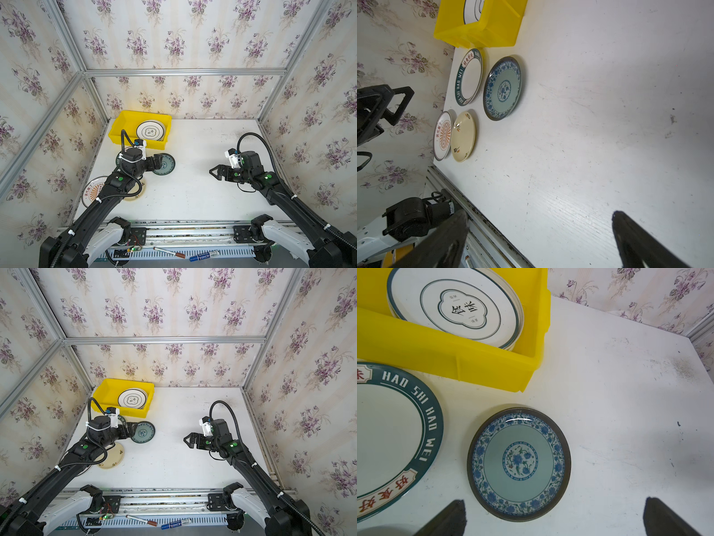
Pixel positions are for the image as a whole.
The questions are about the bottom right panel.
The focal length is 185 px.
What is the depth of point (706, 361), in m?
0.732
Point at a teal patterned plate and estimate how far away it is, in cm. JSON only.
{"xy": [519, 464], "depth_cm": 27.7}
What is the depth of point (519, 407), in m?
0.300
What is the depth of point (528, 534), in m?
0.247
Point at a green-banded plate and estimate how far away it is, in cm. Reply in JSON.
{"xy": [361, 447], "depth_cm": 21.8}
